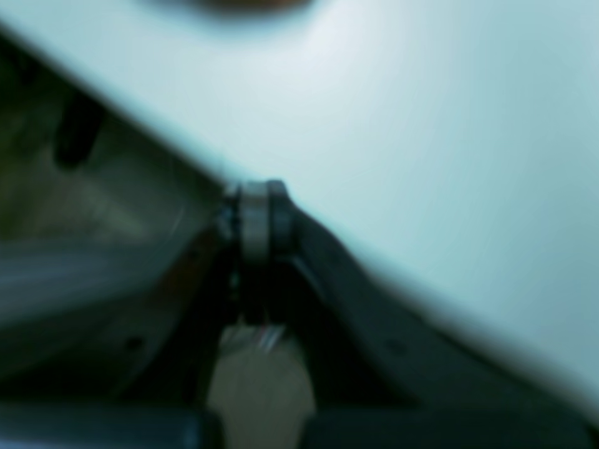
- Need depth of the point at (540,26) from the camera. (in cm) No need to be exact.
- Roughly 12 cm.
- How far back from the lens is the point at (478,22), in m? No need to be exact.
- About 0.12 m from the camera.
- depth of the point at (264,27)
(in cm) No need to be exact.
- Approximately 15 cm.
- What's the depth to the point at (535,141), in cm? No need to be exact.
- Its depth is about 12 cm.
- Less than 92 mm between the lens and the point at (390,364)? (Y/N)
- Y
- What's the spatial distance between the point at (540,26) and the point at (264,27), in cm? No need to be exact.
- Roughly 10 cm in a straight line.
